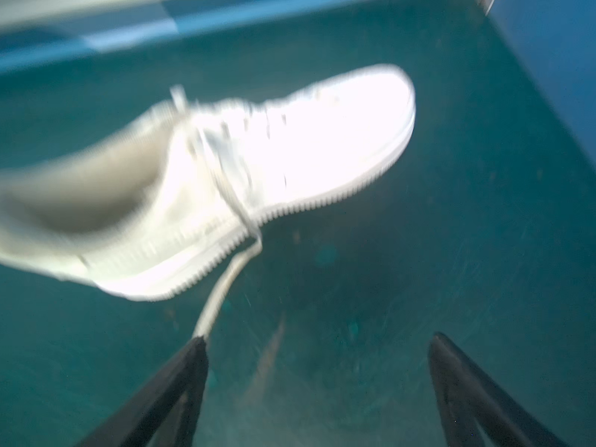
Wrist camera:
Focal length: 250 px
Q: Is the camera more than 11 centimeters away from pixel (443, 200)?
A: Yes.
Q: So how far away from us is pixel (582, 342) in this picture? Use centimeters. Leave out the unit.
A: 16.1
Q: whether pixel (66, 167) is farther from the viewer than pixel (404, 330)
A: No.
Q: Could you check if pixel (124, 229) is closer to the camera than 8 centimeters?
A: No.
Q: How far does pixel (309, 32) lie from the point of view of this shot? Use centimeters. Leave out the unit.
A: 30.2
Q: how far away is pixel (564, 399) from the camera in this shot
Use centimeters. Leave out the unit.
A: 15.4
